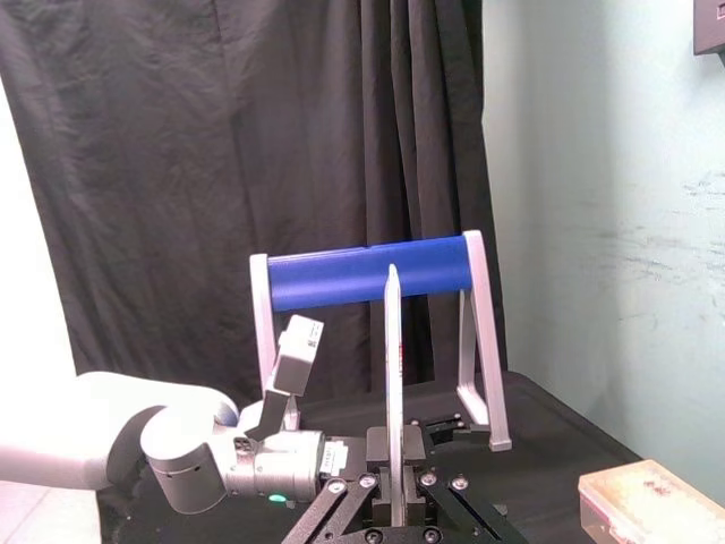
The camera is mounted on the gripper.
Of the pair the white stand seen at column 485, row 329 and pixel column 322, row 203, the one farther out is pixel column 322, row 203.
